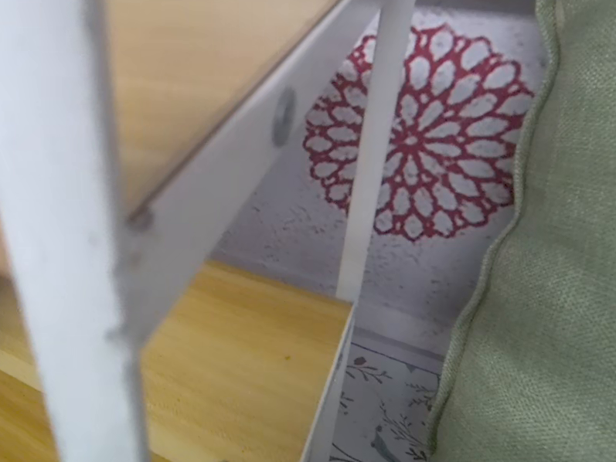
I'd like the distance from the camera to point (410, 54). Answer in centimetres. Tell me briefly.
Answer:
The photo places point (410, 54) at a depth of 42.6 centimetres.
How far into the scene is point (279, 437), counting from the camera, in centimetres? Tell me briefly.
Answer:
The range from the camera to point (279, 437) is 22.8 centimetres.
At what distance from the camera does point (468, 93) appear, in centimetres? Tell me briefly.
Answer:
The z-distance from the camera to point (468, 93) is 43.2 centimetres.
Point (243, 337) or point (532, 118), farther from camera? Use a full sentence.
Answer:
Comparing how far point (243, 337) and point (532, 118) are from the camera, the farther is point (532, 118).
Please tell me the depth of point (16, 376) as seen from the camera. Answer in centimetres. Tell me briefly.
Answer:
The scene depth at point (16, 376) is 22.4 centimetres.
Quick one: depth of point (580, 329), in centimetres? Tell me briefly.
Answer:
The distance from the camera to point (580, 329) is 32.5 centimetres.
